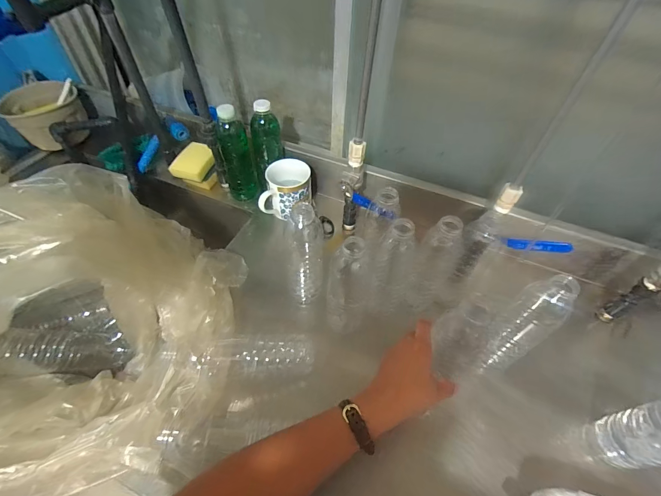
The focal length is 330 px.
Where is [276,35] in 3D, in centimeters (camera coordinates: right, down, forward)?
(-11.2, -43.5, 67.7)

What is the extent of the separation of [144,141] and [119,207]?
1.187 feet

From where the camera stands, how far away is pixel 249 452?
1.065 feet

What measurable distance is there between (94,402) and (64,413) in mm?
40

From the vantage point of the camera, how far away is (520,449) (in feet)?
1.532

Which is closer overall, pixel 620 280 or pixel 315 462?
pixel 315 462

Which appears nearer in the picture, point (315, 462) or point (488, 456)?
point (315, 462)

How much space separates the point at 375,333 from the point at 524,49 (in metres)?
0.584

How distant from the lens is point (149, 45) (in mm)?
816

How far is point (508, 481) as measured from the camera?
17.29 inches

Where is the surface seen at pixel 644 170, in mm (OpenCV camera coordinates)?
(521, -128, 550)

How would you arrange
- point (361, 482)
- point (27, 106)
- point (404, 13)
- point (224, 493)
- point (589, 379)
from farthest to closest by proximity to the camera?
point (27, 106)
point (404, 13)
point (589, 379)
point (361, 482)
point (224, 493)

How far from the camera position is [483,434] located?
1.577ft

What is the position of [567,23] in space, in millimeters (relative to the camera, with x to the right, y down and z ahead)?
(408, -387, 571)

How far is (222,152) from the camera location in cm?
65.1

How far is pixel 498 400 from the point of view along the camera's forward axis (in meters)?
0.518

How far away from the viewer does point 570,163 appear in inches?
22.69

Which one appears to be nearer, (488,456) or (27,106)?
(488,456)

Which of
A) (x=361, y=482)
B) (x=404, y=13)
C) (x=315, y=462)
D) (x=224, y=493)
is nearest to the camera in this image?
(x=224, y=493)

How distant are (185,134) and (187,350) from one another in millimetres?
489

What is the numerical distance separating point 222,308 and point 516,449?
18.96 inches

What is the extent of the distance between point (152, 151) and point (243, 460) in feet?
2.367

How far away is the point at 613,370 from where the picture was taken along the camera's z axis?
1.732 ft
